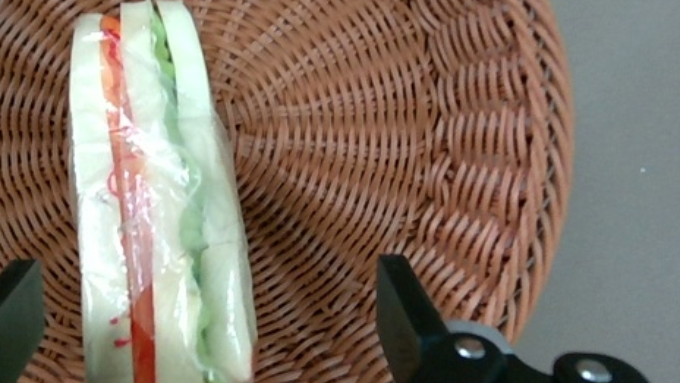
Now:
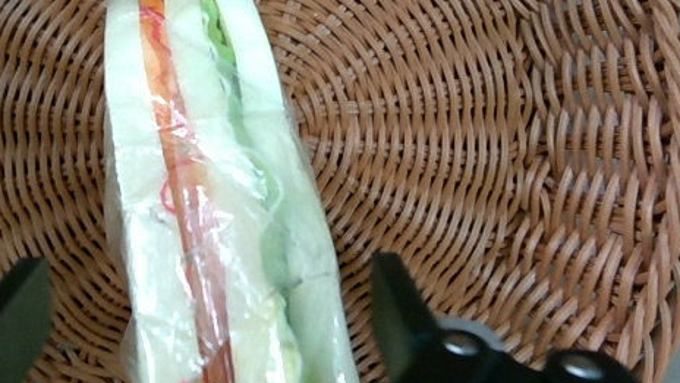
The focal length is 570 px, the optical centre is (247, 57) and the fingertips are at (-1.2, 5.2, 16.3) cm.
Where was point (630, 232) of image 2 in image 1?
[503, 215]
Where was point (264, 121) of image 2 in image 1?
[192, 124]
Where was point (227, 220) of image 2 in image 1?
[156, 200]
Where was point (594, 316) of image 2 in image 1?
[475, 283]
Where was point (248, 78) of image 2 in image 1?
[183, 89]
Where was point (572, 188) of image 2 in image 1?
[465, 179]
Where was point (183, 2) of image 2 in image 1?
[136, 25]
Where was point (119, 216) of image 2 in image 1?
[75, 198]
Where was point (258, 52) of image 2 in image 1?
[194, 67]
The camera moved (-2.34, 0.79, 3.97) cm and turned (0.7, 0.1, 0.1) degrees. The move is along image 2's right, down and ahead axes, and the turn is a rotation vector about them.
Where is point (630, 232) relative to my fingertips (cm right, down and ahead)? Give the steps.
Match in image 1: (503, 215)
Lens distortion: small
Corrected for the turn = (503, 215) rotated by (-0.7, -0.1, -0.1) degrees = (503, 222)
Disparity in x = 503 - 630 = -127 px
Pixels from centre = 503 - 247 = 256 px
Depth = (focal length * move right - pixels from centre * move ahead) / disparity = (570 * (-2.34) - 256 * 3.97) / (-127) = (-1333.8 - 1016.32) / (-127) = -2350.12 / (-127) = 18.5 cm
Right of the camera: about 12.6 cm
Down from the camera: about 5.7 cm
Offset = (right, down, depth) - fingertips = (12.6, 5.7, 18.5) - (-1.2, 5.2, 16.3) = (13.8, 0.5, 2.2) cm
Between the fingers? no
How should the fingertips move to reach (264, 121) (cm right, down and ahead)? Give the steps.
Match in image 1: (192, 124)
Lens distortion: small
Corrected for the turn = (192, 124) rotated by (-0.7, -0.1, -0.1) degrees = (191, 131)
Disparity in x = 191 - 264 = -73 px
Pixels from centre = 191 - 247 = -56 px
Depth = (focal length * move right - pixels from centre * move ahead) / disparity = (570 * (-2.34) - (-56) * 3.97) / (-73) = (-1333.8 - (-222.32)) / (-73) = -1111.48 / (-73) = 15.2 cm
Right of the camera = (x - centre x) * depth / focal length = (264 - 247) * 15.2 / 570 = 0.5 cm
Down from the camera = (y - centre y) * depth / focal length = (121 - 57) * 15.2 / 570 = 1.7 cm
Offset = (right, down, depth) - fingertips = (0.5, 1.7, 15.2) - (-1.2, 5.2, 16.3) = (1.7, -3.5, -1.1) cm
Between the fingers? no
